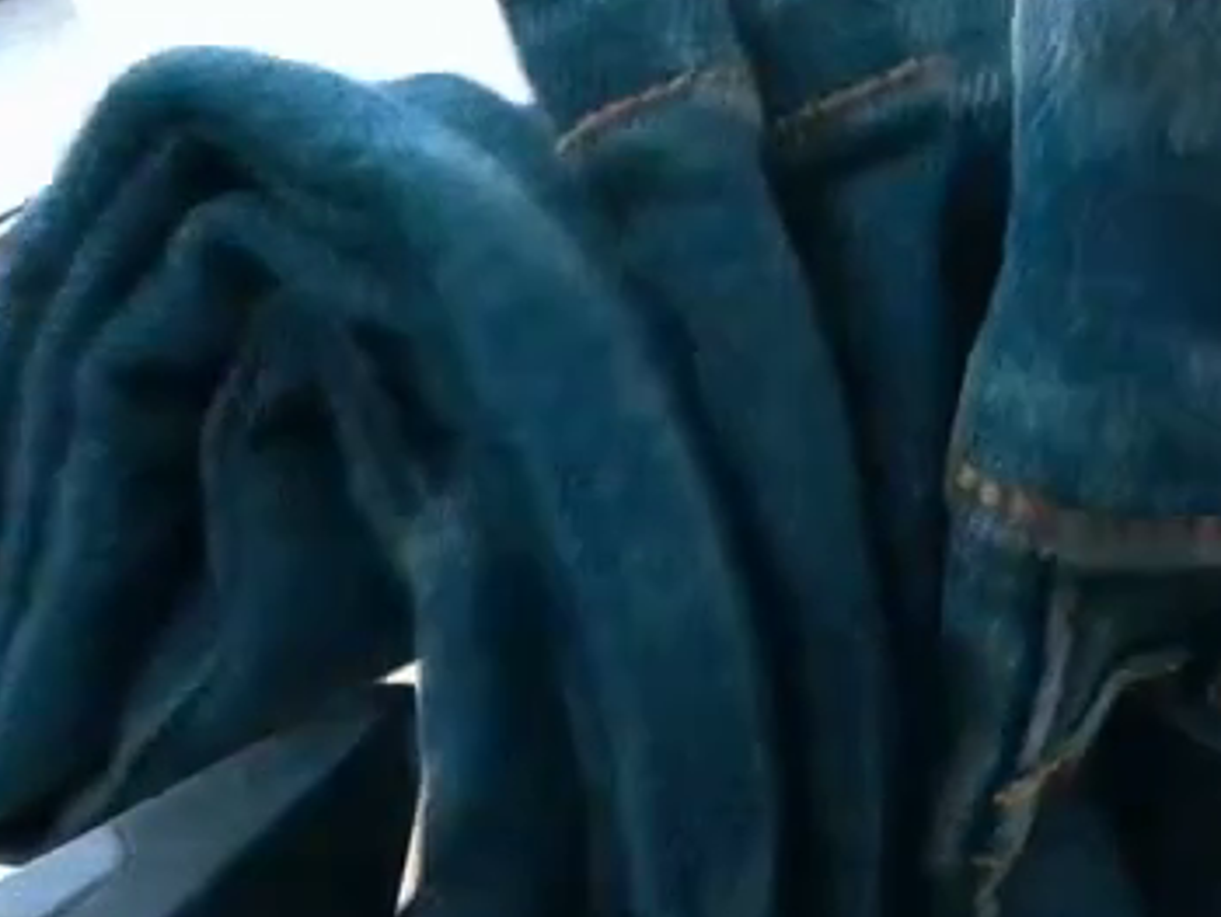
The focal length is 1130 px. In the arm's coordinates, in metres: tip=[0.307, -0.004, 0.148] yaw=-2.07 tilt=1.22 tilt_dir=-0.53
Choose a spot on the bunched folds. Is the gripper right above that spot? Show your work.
Bunched folds: at (699, 500)
Going straight down, the gripper lands at: (778, 739)
Offset right in the image ≈ -0.011 m
Offset up in the image ≈ -0.004 m
Image right, in the arm's axes = (cos(yaw), sin(yaw)) = (cos(-2.07), sin(-2.07)) = (-0.479, -0.878)
Image up, in the arm's axes = (-sin(yaw), cos(yaw)) = (0.878, -0.479)
Move = offset right × image right + offset up × image up = -0.011 × (-0.479, -0.878) + (-0.004) × (0.878, -0.479) = (0.002, 0.012) m
Goal = tip + move = (0.307, -0.004) + (0.002, 0.012) = (0.309, 0.008) m
Length of the move = √(0.002² + 0.012²) = 0.012 m
Lined up (within 0.02 m)? 0.012 < 0.02, so yes
